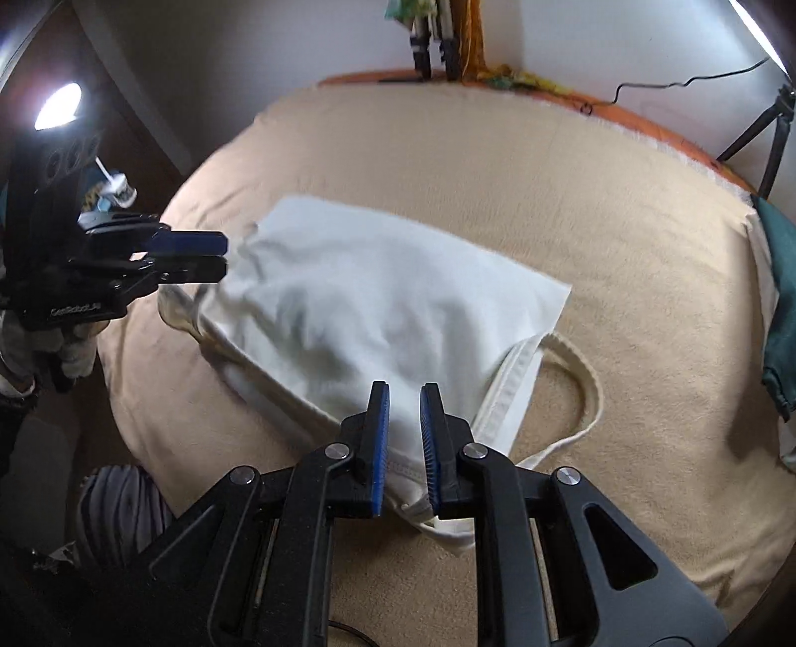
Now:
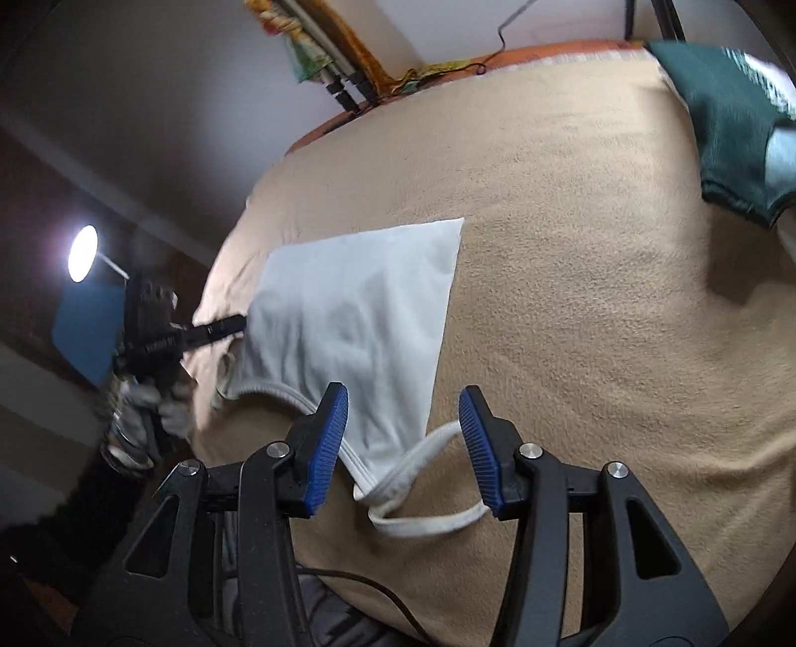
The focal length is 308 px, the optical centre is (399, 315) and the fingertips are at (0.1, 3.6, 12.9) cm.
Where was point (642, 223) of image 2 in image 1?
[705, 366]
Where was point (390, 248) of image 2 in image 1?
[482, 274]
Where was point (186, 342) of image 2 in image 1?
[134, 277]
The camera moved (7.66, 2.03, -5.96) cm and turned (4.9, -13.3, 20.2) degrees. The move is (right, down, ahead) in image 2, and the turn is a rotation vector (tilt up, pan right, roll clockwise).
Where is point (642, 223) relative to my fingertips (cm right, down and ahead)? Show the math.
Same point in image 1: (705, 366)
Lens distortion: too large to triangulate
Depth ≈ 13.1 cm
Right of the camera ≈ 14.1 cm
Down from the camera ≈ -5.4 cm
From the fingertips = (right, down, depth) − fingertips = (14.1, -5.4, 13.1) − (0.1, 3.6, 12.9) = (14.0, -9.0, 0.2) cm
Between the fingers? no
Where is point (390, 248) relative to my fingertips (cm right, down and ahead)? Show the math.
Same point in image 1: (482, 274)
Lens distortion: small
Without the rotation = (482, 274) rotated by (-4.9, 13.3, -20.2) degrees = (545, 256)
Shift in x = 545 − 390 = 155 px
Pixels from centre = 545 − 399 = 146 px
Depth = (focal length × move right − pixels from centre × move ahead) ÷ shift = (308 × 7.66 − 146 × (-5.96)) ÷ 155 = (2359.28 − (-870.16)) ÷ 155 = 3229.44 ÷ 155 = 20.8 cm
Right of the camera = (x − centre x) × depth ÷ focal length = (390 − 399) × 20.8 ÷ 308 = -0.6 cm
Down from the camera = (y − centre y) × depth ÷ focal length = (248 − 315) × 20.8 ÷ 308 = -4.5 cm
From the fingertips = (right, down, depth) − fingertips = (-0.6, -4.5, 20.8) − (0.1, 3.6, 12.9) = (-0.7, -8.1, 7.9) cm
Between the fingers? no
